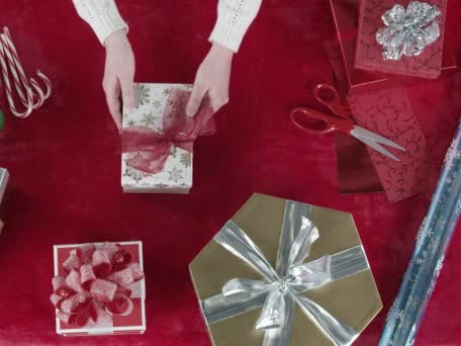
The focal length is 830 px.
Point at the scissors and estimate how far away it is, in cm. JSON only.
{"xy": [340, 120], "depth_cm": 141.3}
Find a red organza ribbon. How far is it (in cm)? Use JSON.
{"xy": [172, 134], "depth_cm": 131.6}
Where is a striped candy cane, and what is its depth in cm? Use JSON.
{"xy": [19, 78], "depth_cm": 143.1}
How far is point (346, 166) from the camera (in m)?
1.43
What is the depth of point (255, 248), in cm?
128.4
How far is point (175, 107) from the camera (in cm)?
132.7
